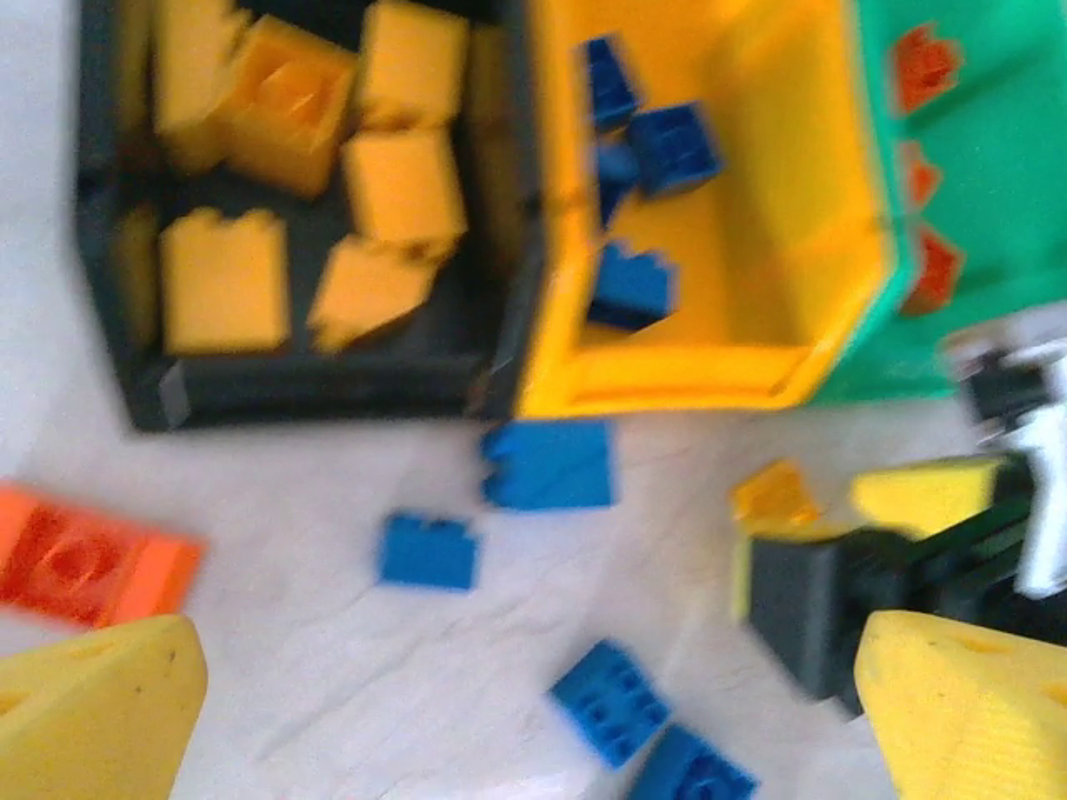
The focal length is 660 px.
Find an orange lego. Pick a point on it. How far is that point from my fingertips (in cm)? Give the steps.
Where the fingertips would meet: at (529, 649), depth ≈ 9.3 cm
Orange lego: at (79, 565), depth ≈ 19.1 cm
Ahead = object depth - fingertip depth = 19.1 - 9.3 = 9.8 cm
Right of the fingertips ≈ -13.2 cm
Down from the fingertips ≈ 1.3 cm
Distance = √(ahead² + right² + down²) = √(9.8² + (-13.2)² + 1.3²) = 16.5 cm
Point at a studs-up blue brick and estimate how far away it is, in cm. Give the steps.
Position in the image: (606, 692)
Edges: (577, 665), (647, 740)
Apparent span = √((647 - 577)² + (740 - 665)²) = 103 px
Actual span ≈ 3.6 cm
Distance from the camera = focal length · actual span / apparent span = 660 · 3.6 / 103 = 23.1 cm
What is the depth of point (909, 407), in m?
0.32
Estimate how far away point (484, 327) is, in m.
0.22
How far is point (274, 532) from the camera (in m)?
0.23
